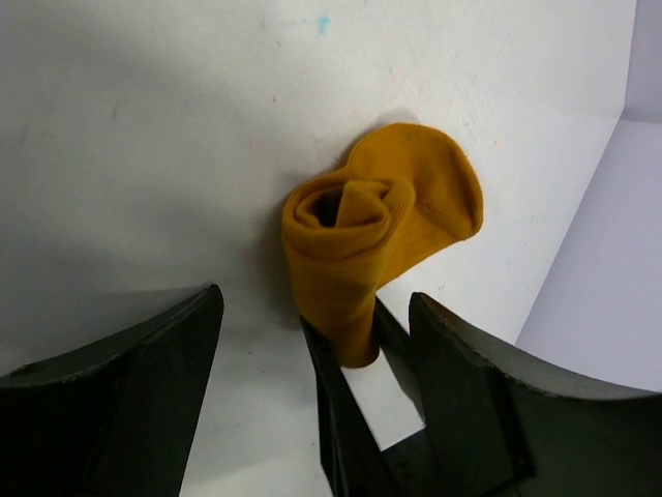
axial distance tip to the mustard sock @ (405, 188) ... 4.2 cm.
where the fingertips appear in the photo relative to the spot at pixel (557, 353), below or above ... Above.
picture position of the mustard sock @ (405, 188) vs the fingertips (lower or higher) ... Higher.
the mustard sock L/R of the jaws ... Right.
